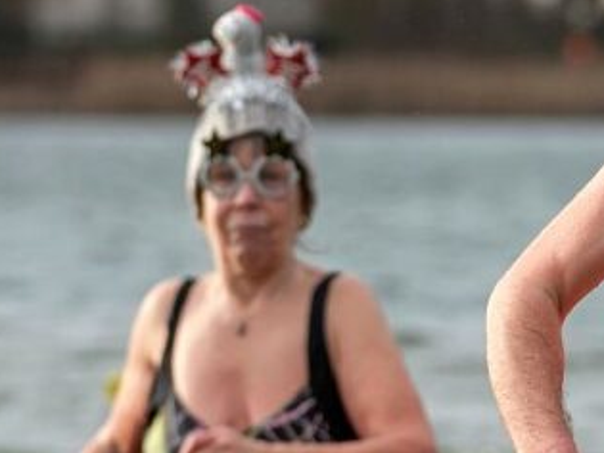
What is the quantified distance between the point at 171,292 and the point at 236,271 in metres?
0.30

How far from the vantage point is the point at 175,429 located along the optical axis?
12962mm

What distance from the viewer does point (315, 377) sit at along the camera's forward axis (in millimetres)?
12928

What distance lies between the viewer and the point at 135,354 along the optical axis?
44.0ft

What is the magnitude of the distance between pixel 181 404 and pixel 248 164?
0.64 m

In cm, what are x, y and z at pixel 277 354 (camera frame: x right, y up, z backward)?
(-6, -31, -1297)

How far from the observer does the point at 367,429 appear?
42.3ft

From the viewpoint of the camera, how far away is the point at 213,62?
1382 centimetres

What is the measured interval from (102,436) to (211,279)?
1.56 ft

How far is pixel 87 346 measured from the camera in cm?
3807

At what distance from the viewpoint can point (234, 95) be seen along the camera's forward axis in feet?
43.8

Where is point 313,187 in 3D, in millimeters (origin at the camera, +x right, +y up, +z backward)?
(29, 99, -13726)

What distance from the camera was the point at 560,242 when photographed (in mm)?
8953

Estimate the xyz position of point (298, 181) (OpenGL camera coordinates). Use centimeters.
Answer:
(-1, 11, -1336)

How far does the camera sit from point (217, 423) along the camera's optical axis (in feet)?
42.3
